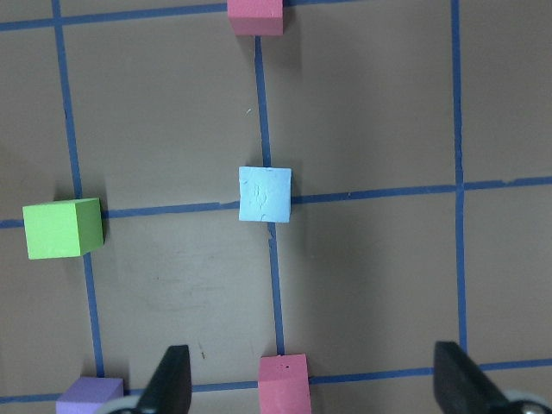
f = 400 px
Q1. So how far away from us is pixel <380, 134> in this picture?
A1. about 496 mm

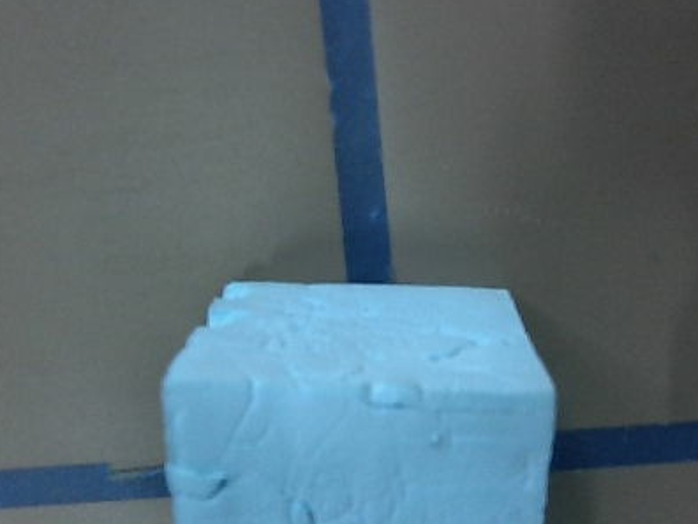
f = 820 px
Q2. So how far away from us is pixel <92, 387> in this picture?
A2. about 185 mm

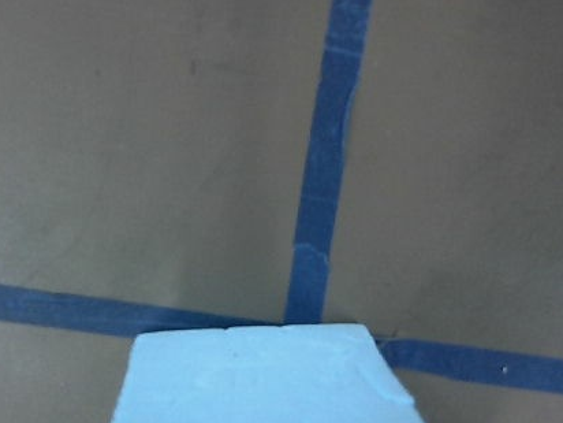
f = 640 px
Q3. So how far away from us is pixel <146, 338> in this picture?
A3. about 161 mm

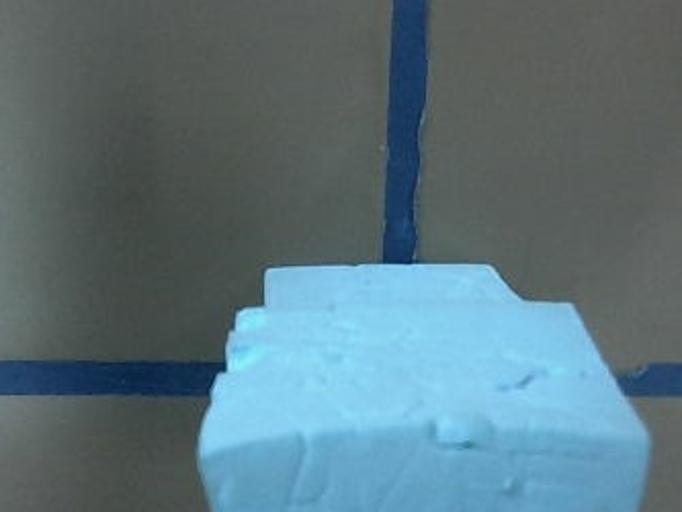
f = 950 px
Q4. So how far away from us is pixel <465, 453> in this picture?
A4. about 127 mm

